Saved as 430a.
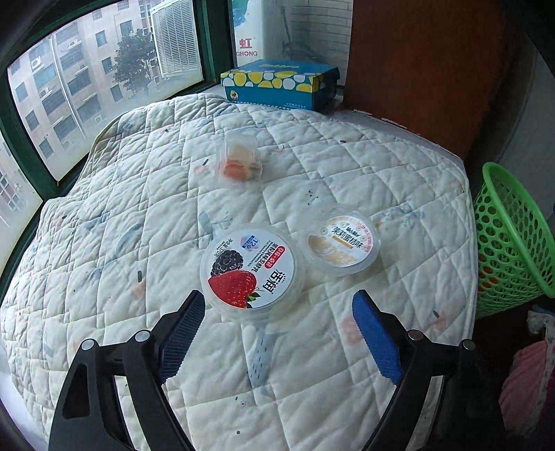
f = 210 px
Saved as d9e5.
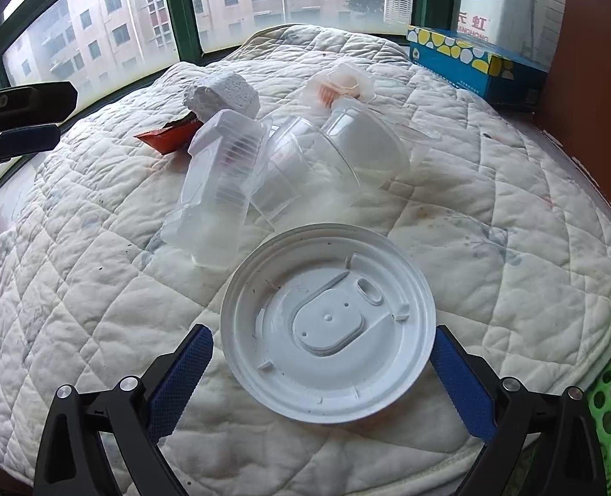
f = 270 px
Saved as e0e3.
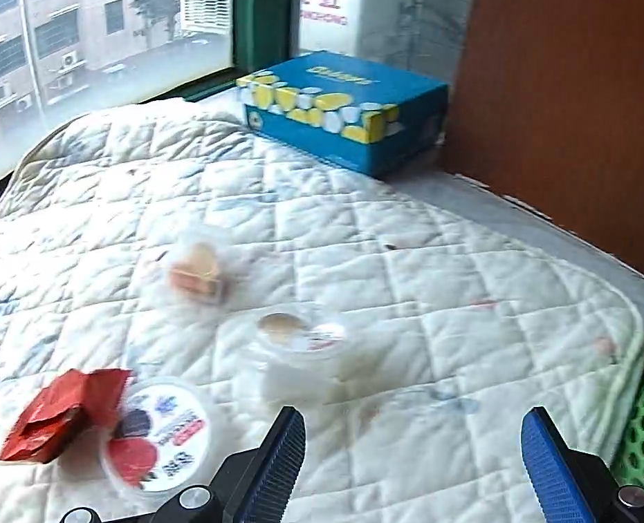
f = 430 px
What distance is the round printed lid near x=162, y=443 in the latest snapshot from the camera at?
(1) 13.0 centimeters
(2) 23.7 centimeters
2
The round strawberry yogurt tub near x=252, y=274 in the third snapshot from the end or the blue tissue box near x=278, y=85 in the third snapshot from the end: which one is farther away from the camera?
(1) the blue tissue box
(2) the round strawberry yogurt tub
1
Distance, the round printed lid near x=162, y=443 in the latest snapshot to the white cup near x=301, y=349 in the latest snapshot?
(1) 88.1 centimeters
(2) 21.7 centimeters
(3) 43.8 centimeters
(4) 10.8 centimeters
4
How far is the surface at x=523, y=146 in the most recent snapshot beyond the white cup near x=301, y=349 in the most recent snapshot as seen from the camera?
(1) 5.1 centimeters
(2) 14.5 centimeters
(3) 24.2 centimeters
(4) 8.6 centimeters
2
